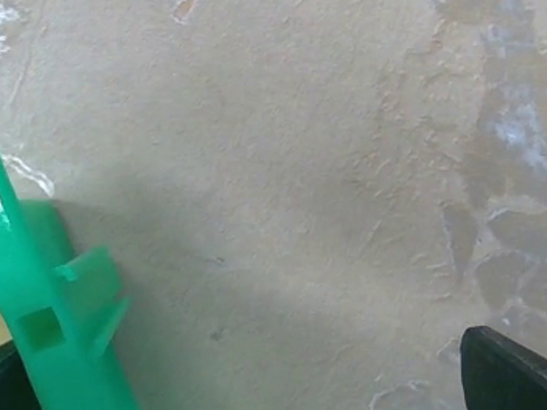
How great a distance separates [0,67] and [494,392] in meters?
0.151

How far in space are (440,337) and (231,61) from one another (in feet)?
0.335

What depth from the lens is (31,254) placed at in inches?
4.48

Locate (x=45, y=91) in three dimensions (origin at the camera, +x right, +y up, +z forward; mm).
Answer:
(-63, 31, 189)

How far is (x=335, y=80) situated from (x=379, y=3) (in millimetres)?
25

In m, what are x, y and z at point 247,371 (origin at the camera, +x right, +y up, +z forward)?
(-0.008, -0.049, 0.197)

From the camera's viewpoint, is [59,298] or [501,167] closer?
[59,298]

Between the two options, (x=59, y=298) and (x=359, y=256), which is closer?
(x=59, y=298)

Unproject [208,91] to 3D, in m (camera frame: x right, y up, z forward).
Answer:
(-0.019, 0.032, 0.194)

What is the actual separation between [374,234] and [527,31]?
0.074 meters

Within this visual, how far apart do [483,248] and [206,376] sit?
0.091 metres

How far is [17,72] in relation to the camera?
18.8 cm

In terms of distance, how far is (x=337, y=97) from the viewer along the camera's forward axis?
19.8cm

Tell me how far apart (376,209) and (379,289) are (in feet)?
0.078

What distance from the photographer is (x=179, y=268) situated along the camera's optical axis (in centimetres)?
19.4

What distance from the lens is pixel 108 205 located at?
0.192 metres

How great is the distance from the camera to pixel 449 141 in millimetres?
202

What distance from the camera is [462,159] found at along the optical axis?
0.665 feet

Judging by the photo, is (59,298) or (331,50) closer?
(59,298)

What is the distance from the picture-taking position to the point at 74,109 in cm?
19.0

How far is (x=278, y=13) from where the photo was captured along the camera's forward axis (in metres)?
0.196
